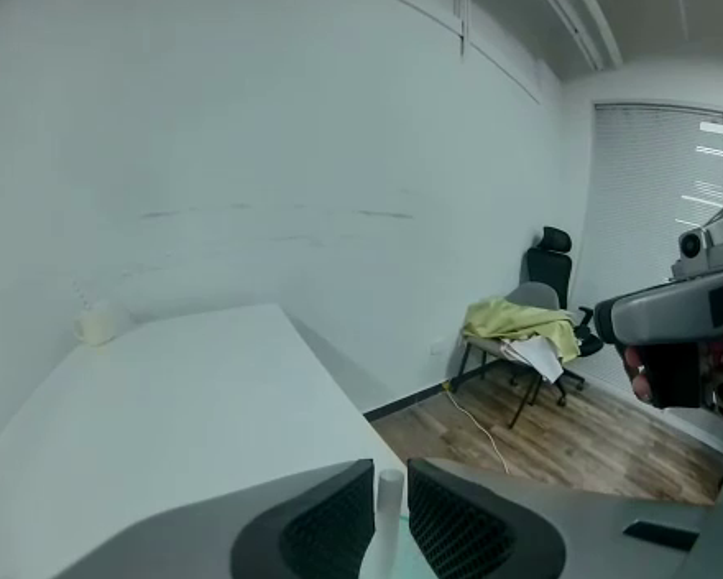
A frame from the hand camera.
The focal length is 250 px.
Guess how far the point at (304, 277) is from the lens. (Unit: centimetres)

90.4 cm, roughly.

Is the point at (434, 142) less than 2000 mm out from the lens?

Yes.

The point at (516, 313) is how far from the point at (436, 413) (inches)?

~29.5 in

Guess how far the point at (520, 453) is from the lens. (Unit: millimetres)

Maybe 943 mm.

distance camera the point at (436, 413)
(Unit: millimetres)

Around 1260 mm.

